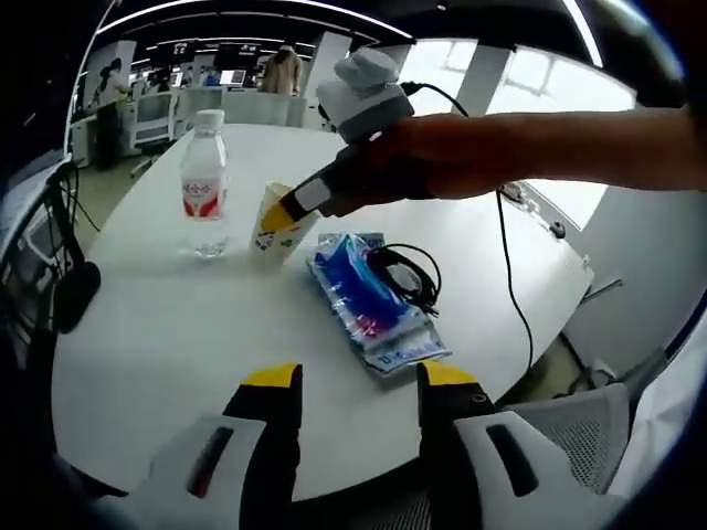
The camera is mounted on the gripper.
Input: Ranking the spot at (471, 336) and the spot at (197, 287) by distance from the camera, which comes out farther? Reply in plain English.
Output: That's the spot at (471, 336).
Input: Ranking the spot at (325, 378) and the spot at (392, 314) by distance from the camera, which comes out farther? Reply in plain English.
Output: That's the spot at (392, 314).
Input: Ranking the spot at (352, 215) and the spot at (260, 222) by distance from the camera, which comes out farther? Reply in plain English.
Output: That's the spot at (352, 215).
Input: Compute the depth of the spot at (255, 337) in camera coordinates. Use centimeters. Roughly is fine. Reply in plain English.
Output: The spot at (255, 337) sits about 20 cm away.
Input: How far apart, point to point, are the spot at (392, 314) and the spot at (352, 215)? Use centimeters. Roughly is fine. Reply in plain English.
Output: Looks like 25 cm.
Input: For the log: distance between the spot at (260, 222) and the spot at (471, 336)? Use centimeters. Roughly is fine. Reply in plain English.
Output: It's about 30 cm.
